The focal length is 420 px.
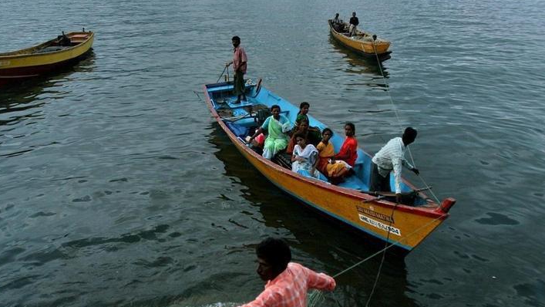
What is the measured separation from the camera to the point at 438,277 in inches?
344

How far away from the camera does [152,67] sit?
2545 centimetres

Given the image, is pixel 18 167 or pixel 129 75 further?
pixel 129 75

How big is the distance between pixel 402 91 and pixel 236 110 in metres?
9.46

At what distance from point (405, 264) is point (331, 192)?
2.18m

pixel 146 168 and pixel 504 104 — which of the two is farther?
pixel 504 104

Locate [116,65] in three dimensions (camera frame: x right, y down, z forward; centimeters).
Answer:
(-982, -555, 2600)

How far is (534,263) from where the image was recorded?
9132 mm

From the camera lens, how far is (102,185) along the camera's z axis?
40.4 ft

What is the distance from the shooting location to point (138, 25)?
39.4m

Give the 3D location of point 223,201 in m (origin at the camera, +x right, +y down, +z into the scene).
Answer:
(-1.35, 1.33, 11.63)

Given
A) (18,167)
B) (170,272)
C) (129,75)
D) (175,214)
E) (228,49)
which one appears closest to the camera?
(170,272)

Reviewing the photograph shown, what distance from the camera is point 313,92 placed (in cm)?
2078

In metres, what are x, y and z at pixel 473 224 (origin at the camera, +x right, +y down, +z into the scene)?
(4.99, 1.76, 10.42)

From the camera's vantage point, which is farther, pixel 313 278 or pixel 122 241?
pixel 122 241

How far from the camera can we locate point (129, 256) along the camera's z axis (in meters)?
9.34

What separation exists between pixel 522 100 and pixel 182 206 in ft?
54.6

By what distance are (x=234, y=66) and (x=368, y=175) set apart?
7901mm

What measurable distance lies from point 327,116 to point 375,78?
702cm

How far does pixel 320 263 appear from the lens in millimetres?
9159

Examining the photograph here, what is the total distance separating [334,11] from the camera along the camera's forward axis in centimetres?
5100

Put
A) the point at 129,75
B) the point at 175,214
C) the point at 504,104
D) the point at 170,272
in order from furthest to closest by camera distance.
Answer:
the point at 129,75
the point at 504,104
the point at 175,214
the point at 170,272

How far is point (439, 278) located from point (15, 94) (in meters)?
20.7
